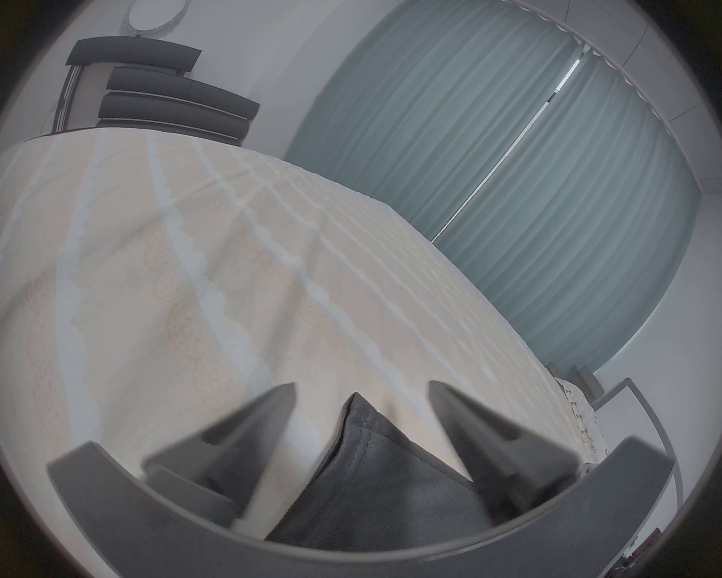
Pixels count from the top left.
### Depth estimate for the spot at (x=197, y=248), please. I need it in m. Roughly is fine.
Looks like 0.11 m.

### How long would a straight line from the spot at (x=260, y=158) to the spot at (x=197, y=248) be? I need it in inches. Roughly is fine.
About 14 in.

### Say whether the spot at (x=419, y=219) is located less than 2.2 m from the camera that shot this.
Yep.

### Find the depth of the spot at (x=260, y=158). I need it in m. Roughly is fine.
Looks like 0.35 m.

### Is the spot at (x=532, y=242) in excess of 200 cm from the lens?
Nope.

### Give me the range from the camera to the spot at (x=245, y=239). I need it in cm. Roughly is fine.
Depth: 15 cm.

